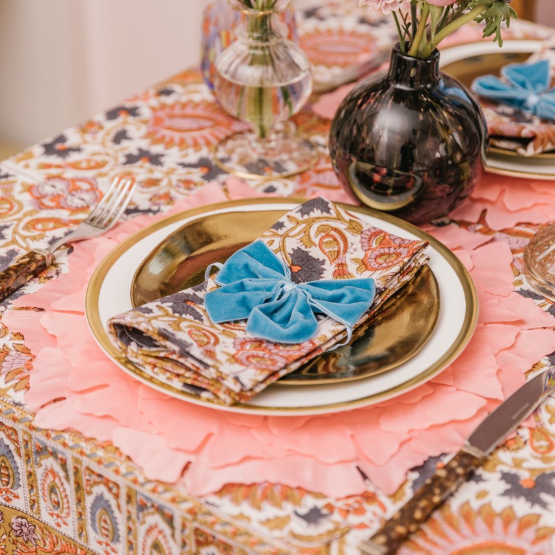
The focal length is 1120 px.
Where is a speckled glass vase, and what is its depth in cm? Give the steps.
Pixel: (410, 140)
Edge pixels: (397, 47), (421, 222)
Span in pixels = sqrt((421 - 397)^2 + (222 - 47)^2) = 177 px
Real span ≈ 13.6 cm
Distance from the camera = focal length * real span / span in pixels = 1120 * 13.6 / 177 = 86.1 cm
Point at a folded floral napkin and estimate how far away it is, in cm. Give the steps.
Pixel: (283, 291)
Edge pixels: (140, 367), (426, 242)
Span in pixels = sqrt((426 - 140)^2 + (367 - 242)^2) = 312 px
Real span ≈ 20.7 cm
Distance from the camera = focal length * real span / span in pixels = 1120 * 20.7 / 312 = 74.3 cm
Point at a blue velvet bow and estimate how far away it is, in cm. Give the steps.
Pixel: (282, 297)
Edge pixels: (209, 291), (367, 308)
Span in pixels = sqrt((367 - 209)^2 + (308 - 291)^2) = 159 px
Real span ≈ 10.6 cm
Distance from the camera = focal length * real span / span in pixels = 1120 * 10.6 / 159 = 74.7 cm
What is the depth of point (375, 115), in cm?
86.7
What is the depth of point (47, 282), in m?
0.840
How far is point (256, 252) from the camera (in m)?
0.791
